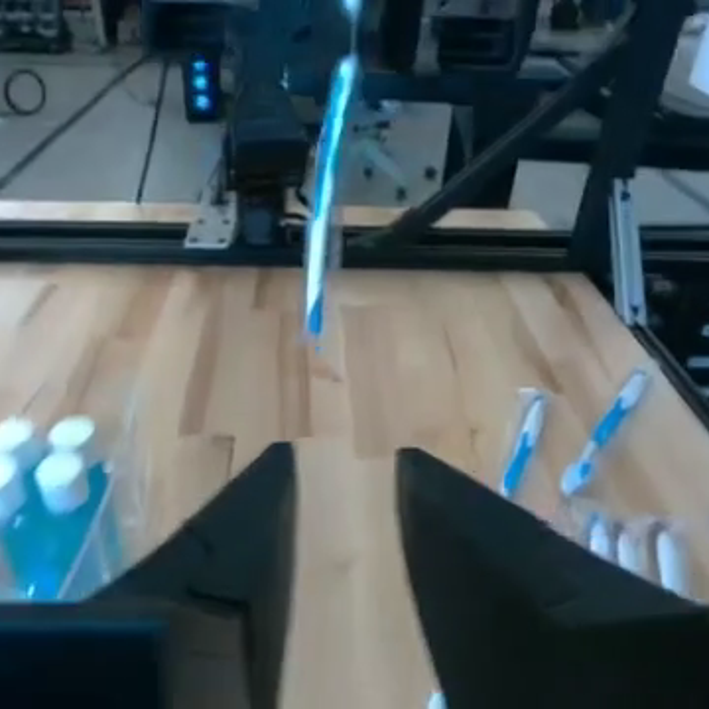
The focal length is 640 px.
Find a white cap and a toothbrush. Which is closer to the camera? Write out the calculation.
White cap: at (62, 471), depth ≈ 30.9 cm
Toothbrush: at (580, 473), depth ≈ 43.4 cm
Depths: 30.9 < 43.4
Closer: white cap
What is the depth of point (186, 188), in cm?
312.3
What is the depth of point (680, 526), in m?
0.404
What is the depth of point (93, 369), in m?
0.543
